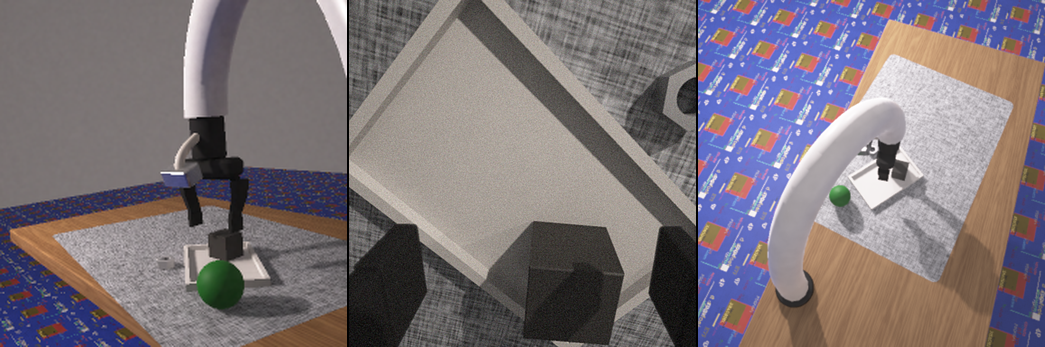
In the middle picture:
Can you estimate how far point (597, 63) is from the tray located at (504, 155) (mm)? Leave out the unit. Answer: 61
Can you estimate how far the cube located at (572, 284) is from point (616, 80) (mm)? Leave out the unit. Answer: 93
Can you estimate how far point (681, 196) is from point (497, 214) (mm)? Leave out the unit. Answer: 93
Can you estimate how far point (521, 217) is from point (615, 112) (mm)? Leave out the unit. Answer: 72
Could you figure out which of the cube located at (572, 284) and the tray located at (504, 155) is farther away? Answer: tray
